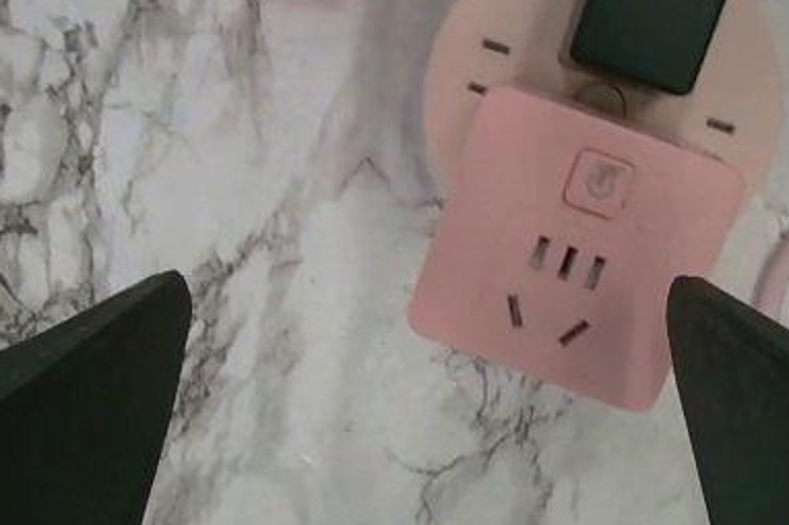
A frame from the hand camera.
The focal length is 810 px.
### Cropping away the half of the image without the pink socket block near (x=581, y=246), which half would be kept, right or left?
right

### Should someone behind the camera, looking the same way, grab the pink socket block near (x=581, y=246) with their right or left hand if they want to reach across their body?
left

